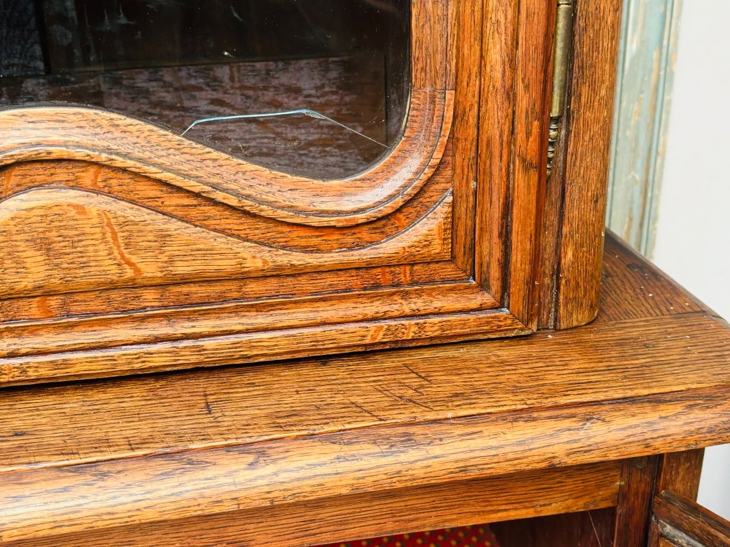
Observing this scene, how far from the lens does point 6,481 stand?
16.2 inches

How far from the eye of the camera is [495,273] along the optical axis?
1.73 feet

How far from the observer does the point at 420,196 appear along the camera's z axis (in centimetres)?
50

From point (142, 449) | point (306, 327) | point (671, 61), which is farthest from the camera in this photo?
point (671, 61)

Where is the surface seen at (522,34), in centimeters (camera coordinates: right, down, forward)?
(11, -17, 47)

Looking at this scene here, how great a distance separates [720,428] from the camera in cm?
47

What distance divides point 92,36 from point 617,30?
367 mm

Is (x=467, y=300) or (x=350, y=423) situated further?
(x=467, y=300)

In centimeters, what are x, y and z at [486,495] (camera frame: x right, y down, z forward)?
(9, 17, 50)

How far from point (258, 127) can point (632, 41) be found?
615 millimetres

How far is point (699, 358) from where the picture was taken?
1.68 feet

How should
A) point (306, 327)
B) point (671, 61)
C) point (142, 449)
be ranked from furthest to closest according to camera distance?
1. point (671, 61)
2. point (306, 327)
3. point (142, 449)

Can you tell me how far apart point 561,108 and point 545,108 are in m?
0.02

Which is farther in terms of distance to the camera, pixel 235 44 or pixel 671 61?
pixel 671 61

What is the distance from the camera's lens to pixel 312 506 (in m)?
0.48

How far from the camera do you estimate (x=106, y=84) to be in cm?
46

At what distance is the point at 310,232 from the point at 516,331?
0.19 meters

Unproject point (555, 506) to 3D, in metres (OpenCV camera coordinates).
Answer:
(0.15, 0.18, 0.52)

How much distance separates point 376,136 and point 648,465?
0.33 metres

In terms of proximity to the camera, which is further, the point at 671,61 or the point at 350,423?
the point at 671,61

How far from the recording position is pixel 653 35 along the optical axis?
0.87 meters

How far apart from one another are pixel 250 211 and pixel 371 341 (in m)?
0.14

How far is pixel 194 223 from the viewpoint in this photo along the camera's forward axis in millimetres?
479
